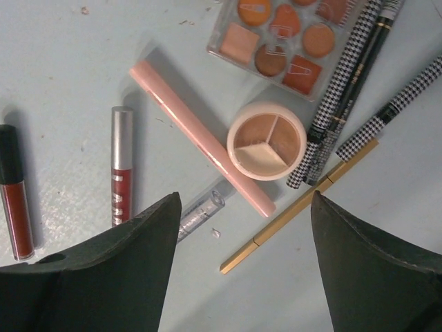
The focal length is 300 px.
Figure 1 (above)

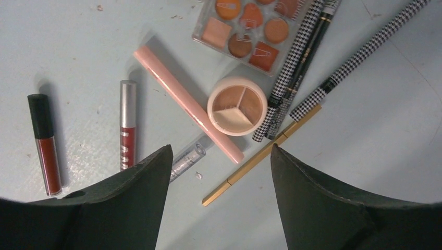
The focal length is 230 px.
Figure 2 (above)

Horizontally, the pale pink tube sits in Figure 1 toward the left.
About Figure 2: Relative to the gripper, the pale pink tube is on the left.
